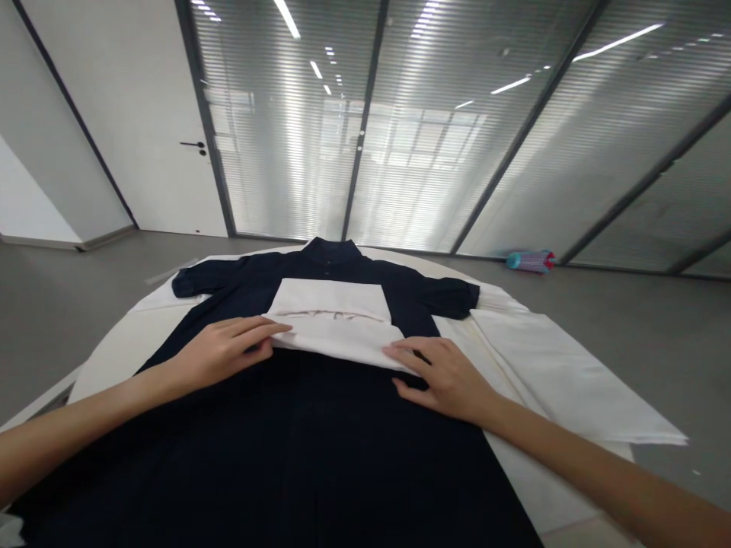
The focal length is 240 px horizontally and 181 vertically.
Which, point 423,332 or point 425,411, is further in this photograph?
point 423,332

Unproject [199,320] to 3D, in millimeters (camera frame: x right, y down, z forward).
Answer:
(-283, 107, 378)

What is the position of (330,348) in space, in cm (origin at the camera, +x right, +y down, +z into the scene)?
(-4.4, 12.1, 29.0)

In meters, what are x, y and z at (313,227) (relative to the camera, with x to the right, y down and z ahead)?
(-1.190, -1.391, 5.373)

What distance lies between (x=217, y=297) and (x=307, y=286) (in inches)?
7.05

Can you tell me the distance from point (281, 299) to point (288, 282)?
0.222ft

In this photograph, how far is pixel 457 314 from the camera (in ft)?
1.698

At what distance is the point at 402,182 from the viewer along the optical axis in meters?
6.754

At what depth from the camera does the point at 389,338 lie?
36.3cm

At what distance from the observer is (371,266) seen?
2.111 feet

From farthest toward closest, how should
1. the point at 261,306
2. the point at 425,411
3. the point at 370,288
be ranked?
the point at 370,288 > the point at 261,306 > the point at 425,411

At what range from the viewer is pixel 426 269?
26.02 inches

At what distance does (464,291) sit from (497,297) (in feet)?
0.298

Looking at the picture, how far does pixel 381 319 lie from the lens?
17.58 inches

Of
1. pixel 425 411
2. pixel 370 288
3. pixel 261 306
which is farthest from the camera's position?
pixel 370 288

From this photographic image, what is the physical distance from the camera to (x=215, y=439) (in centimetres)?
25.9

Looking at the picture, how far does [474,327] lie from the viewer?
487mm

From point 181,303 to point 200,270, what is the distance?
0.475ft

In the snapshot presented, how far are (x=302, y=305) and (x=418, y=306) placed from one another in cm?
24.1

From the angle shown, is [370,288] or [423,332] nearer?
[423,332]

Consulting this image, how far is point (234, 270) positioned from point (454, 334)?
504 mm

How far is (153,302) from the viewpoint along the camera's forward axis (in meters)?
0.424
